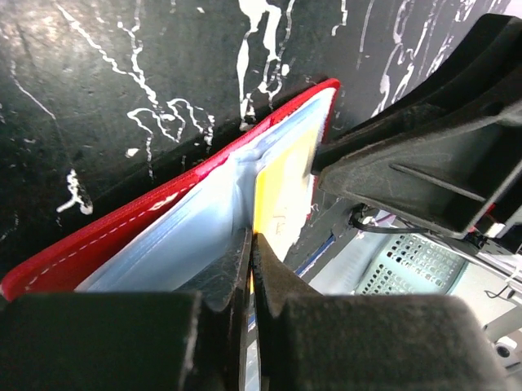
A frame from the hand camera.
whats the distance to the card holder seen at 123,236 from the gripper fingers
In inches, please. 2.5 inches
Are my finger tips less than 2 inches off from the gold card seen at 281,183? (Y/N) Y
